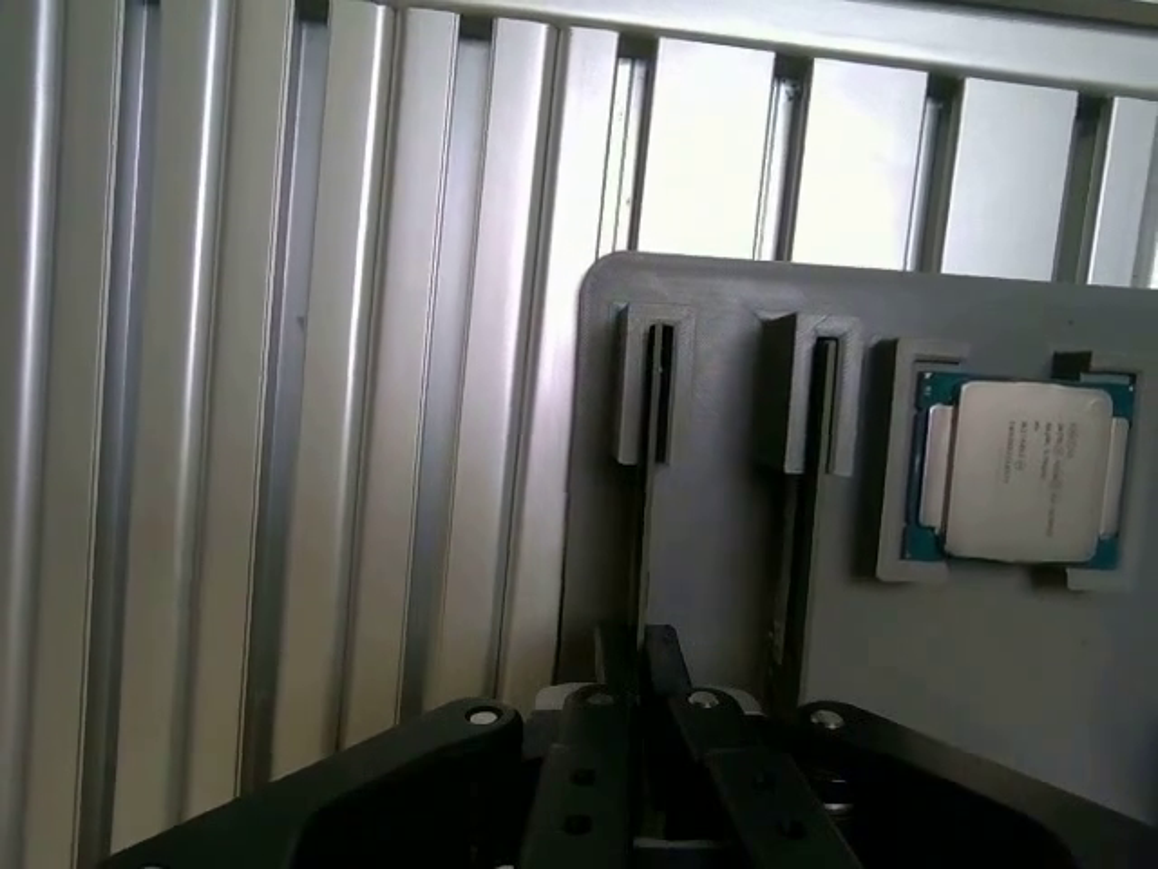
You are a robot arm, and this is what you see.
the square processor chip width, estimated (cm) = 5
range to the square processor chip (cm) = 17
